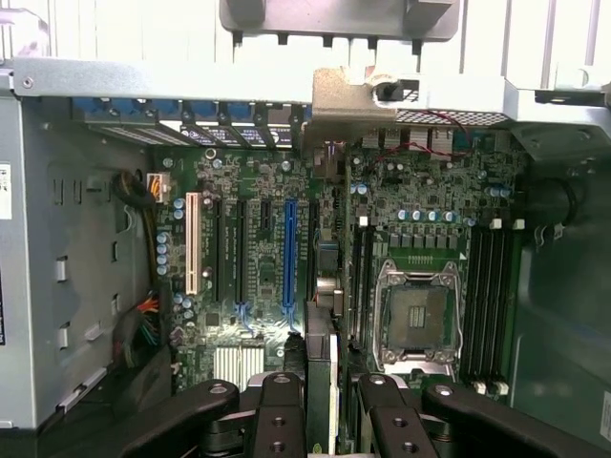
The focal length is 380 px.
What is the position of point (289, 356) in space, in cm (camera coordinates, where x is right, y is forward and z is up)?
(-0.5, 13.3, -4.4)

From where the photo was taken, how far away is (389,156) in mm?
318

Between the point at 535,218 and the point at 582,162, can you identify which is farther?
the point at 535,218

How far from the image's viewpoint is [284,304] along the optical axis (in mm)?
328

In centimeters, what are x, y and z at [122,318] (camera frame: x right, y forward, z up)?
(-13.2, 27.1, -6.2)

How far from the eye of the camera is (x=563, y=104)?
0.625 ft

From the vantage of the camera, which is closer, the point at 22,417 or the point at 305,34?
the point at 22,417

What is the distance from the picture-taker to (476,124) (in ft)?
0.918

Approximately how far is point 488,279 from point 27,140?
0.344m

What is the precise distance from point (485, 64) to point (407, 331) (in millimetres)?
251

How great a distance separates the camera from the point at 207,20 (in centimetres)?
32.6

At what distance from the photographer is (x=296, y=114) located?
0.684ft

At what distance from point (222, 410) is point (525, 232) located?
319 millimetres

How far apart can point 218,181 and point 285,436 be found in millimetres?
266

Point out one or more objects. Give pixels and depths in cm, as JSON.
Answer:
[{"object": "gpu", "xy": [324, 377], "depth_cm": 12.2}, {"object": "bare CPU socket", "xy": [414, 310], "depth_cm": 33.4}]

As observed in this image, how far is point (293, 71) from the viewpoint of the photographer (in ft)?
0.553

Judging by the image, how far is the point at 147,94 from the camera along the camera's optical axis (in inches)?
6.63
